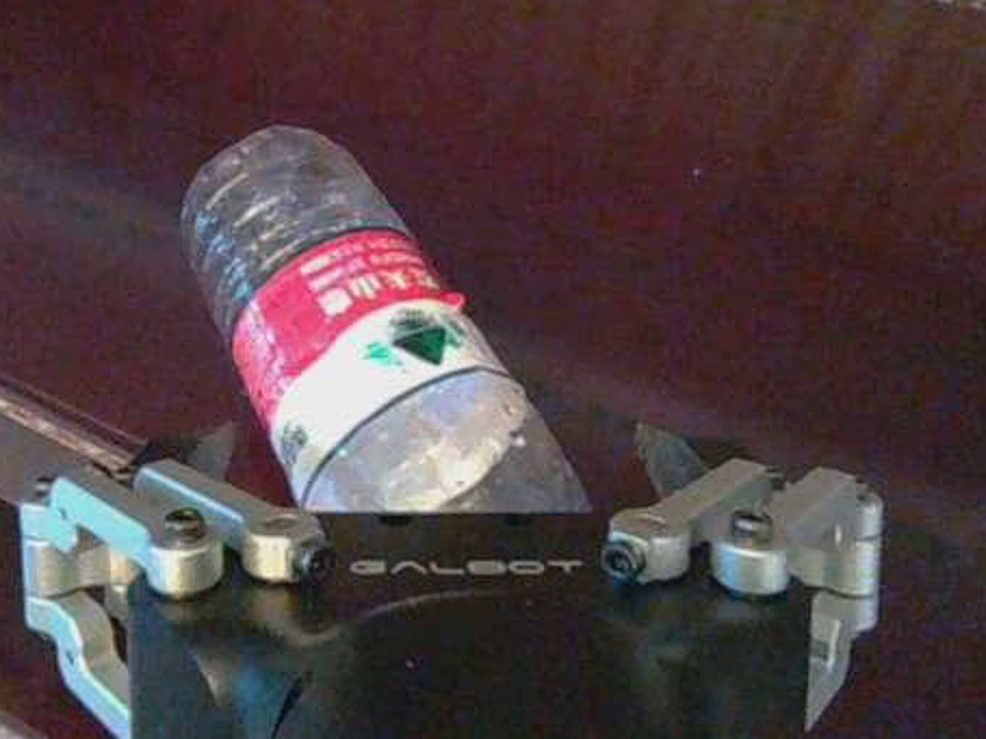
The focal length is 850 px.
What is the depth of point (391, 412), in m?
0.197
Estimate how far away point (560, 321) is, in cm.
30.2
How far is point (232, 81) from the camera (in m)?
0.408
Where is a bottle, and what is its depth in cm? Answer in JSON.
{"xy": [388, 406], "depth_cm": 19.8}
